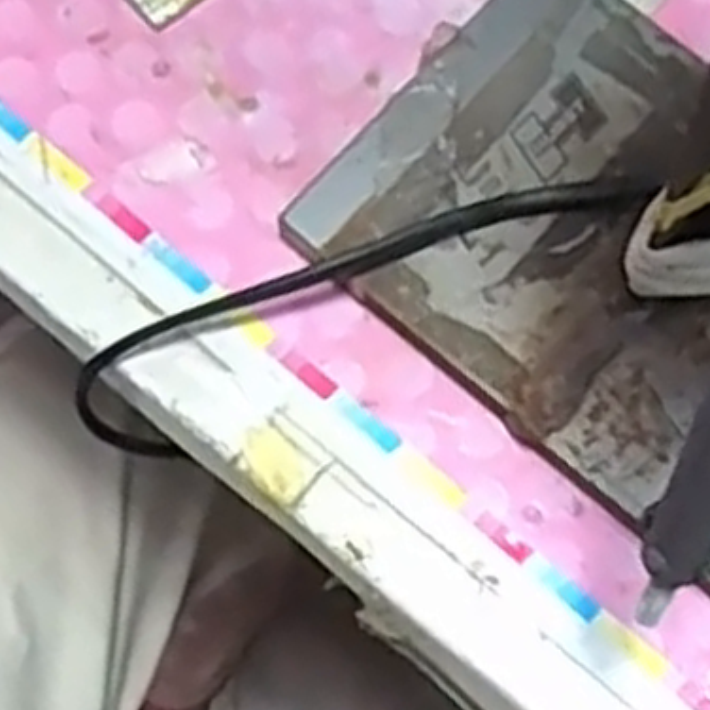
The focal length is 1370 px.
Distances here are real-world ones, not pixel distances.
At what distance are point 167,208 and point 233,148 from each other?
0.022 meters

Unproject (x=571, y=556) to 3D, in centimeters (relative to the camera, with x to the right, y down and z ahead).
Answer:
(4.9, 4.6, 30.7)

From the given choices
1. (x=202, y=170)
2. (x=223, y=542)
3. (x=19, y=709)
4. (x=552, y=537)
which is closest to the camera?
(x=552, y=537)

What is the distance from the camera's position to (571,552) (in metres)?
0.308

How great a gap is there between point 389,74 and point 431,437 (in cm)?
9.5

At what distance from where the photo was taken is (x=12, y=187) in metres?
0.343

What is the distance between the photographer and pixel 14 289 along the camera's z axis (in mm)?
335

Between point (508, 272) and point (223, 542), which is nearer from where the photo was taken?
point (508, 272)

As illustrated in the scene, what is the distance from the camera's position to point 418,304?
317mm

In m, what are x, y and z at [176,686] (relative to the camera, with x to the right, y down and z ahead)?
(-0.113, 0.209, 0.857)

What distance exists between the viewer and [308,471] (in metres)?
0.316

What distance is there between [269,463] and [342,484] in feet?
0.059

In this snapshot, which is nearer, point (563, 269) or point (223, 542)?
point (563, 269)

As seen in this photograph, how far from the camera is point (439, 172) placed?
0.328 m

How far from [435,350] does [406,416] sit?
17 mm

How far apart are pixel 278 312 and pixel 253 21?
7.8 centimetres

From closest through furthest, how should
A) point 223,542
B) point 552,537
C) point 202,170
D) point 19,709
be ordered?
point 552,537, point 202,170, point 19,709, point 223,542

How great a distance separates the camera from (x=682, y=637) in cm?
30.0

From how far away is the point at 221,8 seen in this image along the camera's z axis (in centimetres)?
35.5

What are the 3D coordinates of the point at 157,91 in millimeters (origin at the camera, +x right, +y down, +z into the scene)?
(-48, -64, 347)

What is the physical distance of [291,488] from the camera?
0.315 meters

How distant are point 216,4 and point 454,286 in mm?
98
